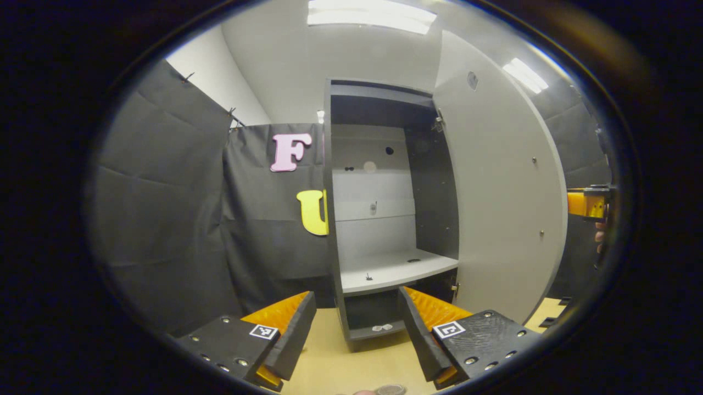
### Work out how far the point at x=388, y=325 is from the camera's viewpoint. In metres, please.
Depth: 0.400 m.

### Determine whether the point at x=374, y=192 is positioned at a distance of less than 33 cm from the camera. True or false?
false

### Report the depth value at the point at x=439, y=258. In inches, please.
I'd estimate 20.0 in.

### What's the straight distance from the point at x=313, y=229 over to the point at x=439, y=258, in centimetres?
Approximately 69.9 cm.

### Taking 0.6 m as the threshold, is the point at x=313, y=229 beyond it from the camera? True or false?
true

